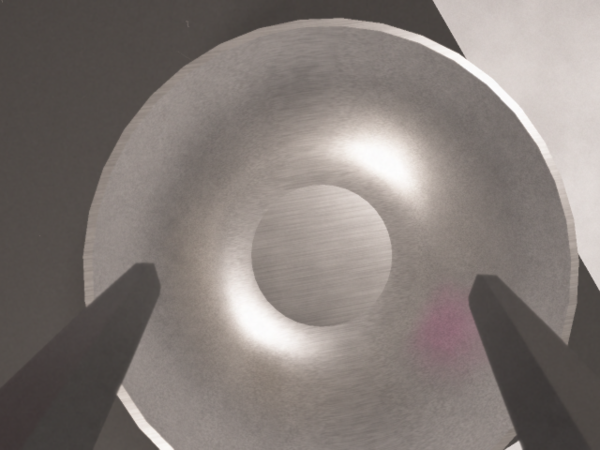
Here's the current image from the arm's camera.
What's the distance to the bowl at (328, 242) from the camera position? Measure in mm. Tell me briefly. Looks like 185 mm.
Of the two, pixel (142, 393) and pixel (86, 156), which is closest to the camera? Tell me briefly. Pixel (142, 393) is nearer.
What's the range from the camera to pixel (236, 415)? Measure in mm. Tell me briefly. 148 mm or so.
Say whether pixel (282, 375) is located less than 400 mm from the camera that shot this. (Y/N) Y.
How far are pixel (223, 151) and the bowl at (328, 242) from each other? Measure in mm. Tell me briefly. approx 68 mm
